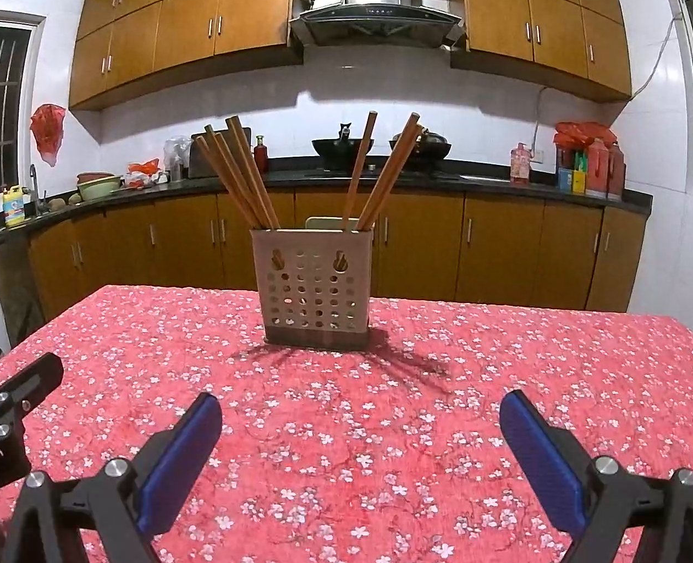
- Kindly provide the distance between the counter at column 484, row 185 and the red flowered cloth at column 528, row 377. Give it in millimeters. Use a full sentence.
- The 3D distance between the counter at column 484, row 185 and the red flowered cloth at column 528, row 377 comes to 1280 mm.
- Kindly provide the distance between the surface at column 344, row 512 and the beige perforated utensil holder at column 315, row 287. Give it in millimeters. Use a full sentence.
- The 3D distance between the surface at column 344, row 512 and the beige perforated utensil holder at column 315, row 287 comes to 242 mm.
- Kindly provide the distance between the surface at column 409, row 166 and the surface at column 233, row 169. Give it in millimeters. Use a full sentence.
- The 3D distance between the surface at column 409, row 166 and the surface at column 233, row 169 comes to 1489 mm.
